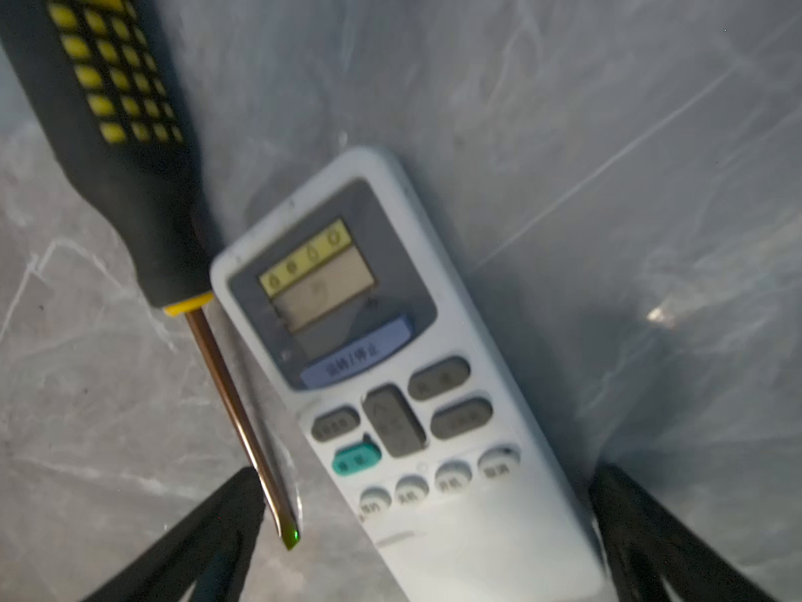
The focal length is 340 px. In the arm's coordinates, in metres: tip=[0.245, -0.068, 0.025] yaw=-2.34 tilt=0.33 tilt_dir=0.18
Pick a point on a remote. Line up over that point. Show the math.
Remote: at (399, 397)
Going straight down, the gripper lands at: (423, 484)
Error right in the picture ~ -0.005 m
Error up in the picture ~ 0.026 m
Picture right, in the arm's axes = (cos(yaw), sin(yaw)) = (cos(-2.34), sin(-2.34)) = (-0.696, -0.718)
Picture up, in the arm's axes = (-sin(yaw), cos(yaw)) = (0.718, -0.696)
Move = error right * picture right + error up * picture up = -0.005 * (-0.696, -0.718) + 0.026 * (0.718, -0.696) = (0.022, -0.015) m
New position = tip + move = (0.245, -0.068) + (0.022, -0.015) = (0.267, -0.083) m
Length of the move = sqrt(0.022**2 + (-0.015)**2) = 0.027 m
Already lined up (within 0.02 m)? 0.027 >= 0.02, so no
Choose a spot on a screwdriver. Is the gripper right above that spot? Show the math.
Screwdriver: at (113, 130)
Going straight down, the gripper lands at: (423, 484)
Error right in the picture ~ -0.074 m
Error up in the picture ~ 0.087 m
Picture right, in the arm's axes = (cos(yaw), sin(yaw)) = (cos(-2.34), sin(-2.34)) = (-0.696, -0.718)
Picture up, in the arm's axes = (-sin(yaw), cos(yaw)) = (0.718, -0.696)
Move = error right * picture right + error up * picture up = -0.074 * (-0.696, -0.718) + 0.087 * (0.718, -0.696) = (0.114, -0.007) m
New position = tip + move = (0.245, -0.068) + (0.114, -0.007) = (0.359, -0.075) m
Length of the move = sqrt(0.114**2 + (-0.007)**2) = 0.114 m
Lined up (within 0.02 m)? 0.114 >= 0.02, so no
